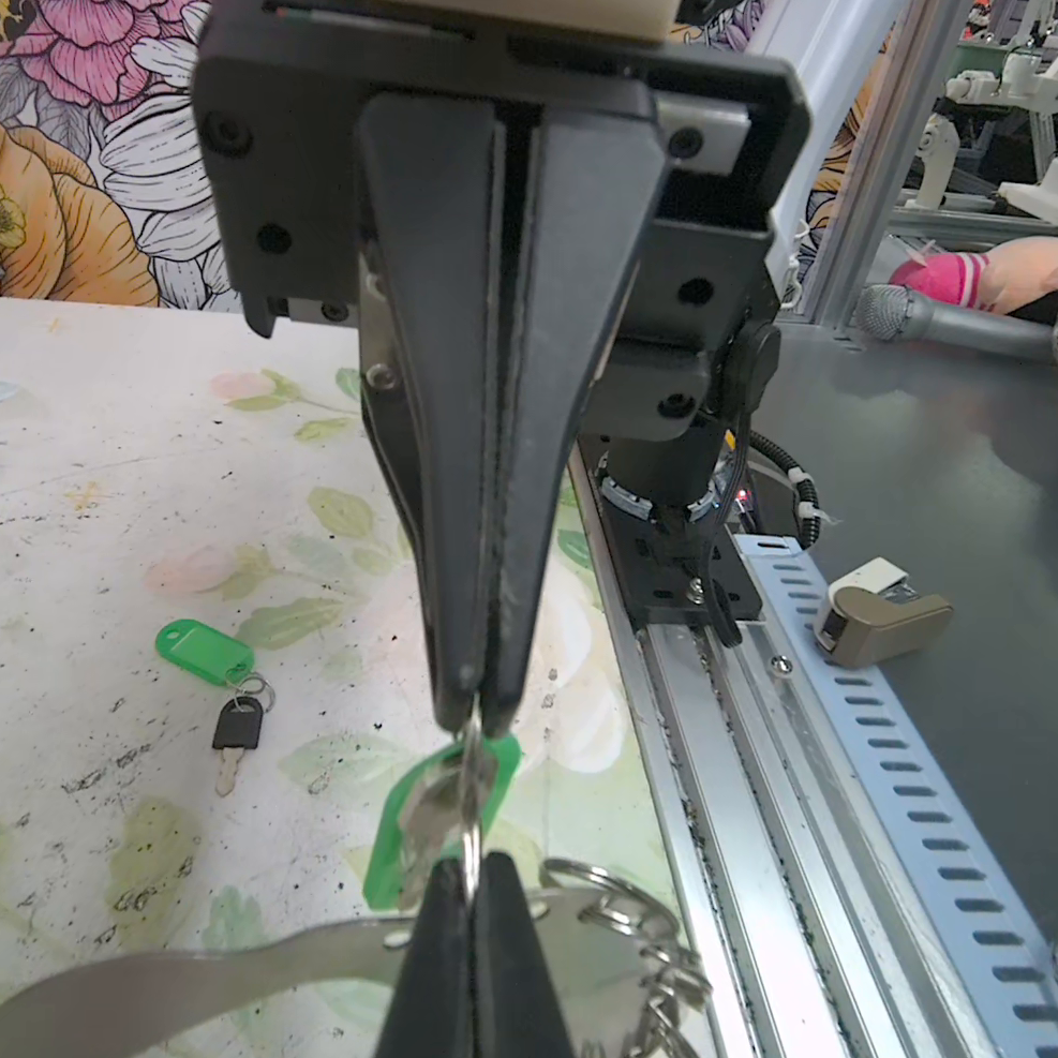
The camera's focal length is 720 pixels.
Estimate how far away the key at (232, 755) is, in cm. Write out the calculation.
Actual size ≈ 4.0 cm
Opposite edges: (224, 795), (245, 694)
Size in the image = √((245 - 224)² + (795 - 694)²) = 103 px
Distance from the camera = focal length × actual size / size in the image = 720 × 4.0 / 103 = 28.0 cm
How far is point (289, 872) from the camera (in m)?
0.26
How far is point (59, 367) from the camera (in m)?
0.53
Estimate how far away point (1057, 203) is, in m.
1.03
